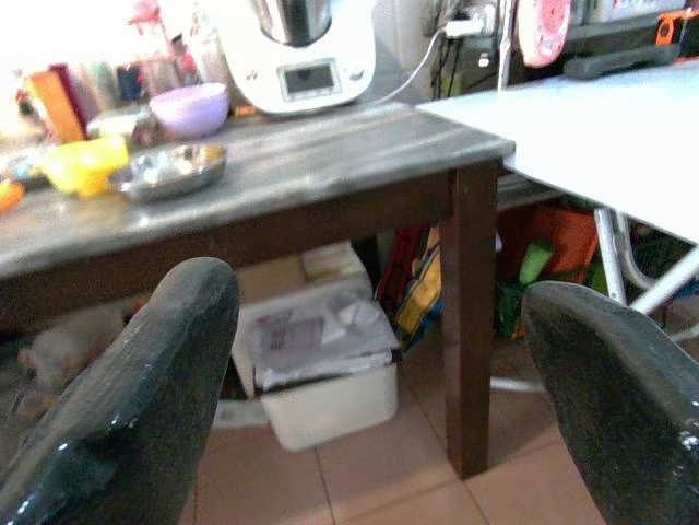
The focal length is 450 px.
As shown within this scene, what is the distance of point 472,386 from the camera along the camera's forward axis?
77.8 centimetres

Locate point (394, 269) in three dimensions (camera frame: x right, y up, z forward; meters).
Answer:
(0.136, -0.030, 1.291)

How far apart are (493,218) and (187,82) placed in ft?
2.434

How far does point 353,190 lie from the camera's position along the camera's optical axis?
0.517 m

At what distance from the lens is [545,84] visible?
830 mm

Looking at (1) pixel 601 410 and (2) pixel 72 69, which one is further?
(2) pixel 72 69

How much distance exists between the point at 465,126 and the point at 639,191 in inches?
11.60

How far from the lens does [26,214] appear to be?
57.0 cm

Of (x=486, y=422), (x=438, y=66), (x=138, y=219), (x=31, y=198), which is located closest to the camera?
(x=138, y=219)

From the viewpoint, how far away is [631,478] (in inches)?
2.62

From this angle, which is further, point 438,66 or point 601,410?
point 438,66

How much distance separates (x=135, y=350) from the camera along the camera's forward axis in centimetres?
6.5

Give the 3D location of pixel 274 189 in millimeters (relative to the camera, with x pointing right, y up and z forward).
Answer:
(-85, 80, 508)

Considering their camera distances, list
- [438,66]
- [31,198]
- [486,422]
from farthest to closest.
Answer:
1. [438,66]
2. [486,422]
3. [31,198]

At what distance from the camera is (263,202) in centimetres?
49.3

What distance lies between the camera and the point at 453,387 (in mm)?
797

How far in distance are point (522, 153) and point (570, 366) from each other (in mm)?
502

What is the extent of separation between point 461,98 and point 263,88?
374mm

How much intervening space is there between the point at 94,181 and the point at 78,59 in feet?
1.787

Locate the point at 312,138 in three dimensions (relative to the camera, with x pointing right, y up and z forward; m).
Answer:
(-0.056, 0.193, 0.702)

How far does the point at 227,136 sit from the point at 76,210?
33.0cm

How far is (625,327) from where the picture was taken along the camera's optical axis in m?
0.073

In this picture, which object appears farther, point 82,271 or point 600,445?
point 82,271
